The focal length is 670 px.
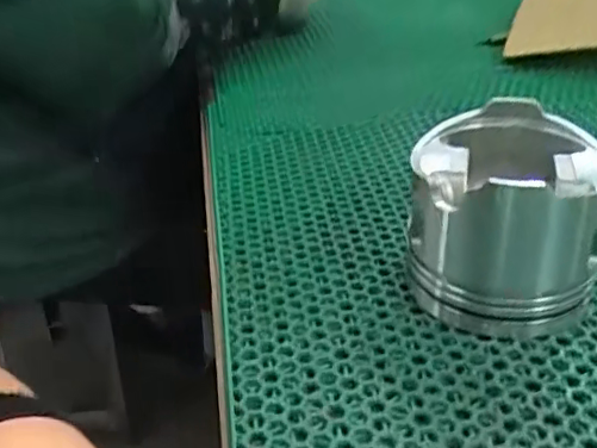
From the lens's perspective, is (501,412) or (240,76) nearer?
(501,412)

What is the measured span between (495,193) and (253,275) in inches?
6.76

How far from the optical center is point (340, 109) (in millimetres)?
986

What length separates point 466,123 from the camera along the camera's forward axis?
17.08 inches

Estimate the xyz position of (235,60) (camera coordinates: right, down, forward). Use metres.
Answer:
(-0.063, -0.165, 0.670)

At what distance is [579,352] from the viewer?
376 millimetres

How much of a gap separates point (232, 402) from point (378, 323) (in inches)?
4.02

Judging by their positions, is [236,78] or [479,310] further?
[236,78]

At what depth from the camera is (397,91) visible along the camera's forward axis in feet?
3.28

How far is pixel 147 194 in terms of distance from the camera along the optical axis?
94.4 centimetres

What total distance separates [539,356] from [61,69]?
1.924 ft

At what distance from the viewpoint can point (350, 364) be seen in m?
0.38

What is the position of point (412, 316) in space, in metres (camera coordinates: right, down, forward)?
(0.070, 0.056, 0.409)

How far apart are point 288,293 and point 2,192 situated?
465 mm

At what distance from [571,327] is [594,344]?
16mm

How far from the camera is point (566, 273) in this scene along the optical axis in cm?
37.5

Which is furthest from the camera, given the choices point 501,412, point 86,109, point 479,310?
point 86,109

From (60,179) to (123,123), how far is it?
0.10 m

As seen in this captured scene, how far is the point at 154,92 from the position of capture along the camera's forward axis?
0.74 m

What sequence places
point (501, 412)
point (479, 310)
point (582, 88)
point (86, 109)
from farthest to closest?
point (86, 109) > point (582, 88) > point (479, 310) > point (501, 412)

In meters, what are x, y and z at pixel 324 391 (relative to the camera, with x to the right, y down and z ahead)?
(0.014, 0.090, 0.360)

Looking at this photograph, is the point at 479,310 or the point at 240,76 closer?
the point at 479,310

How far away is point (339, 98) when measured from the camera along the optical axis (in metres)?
0.96
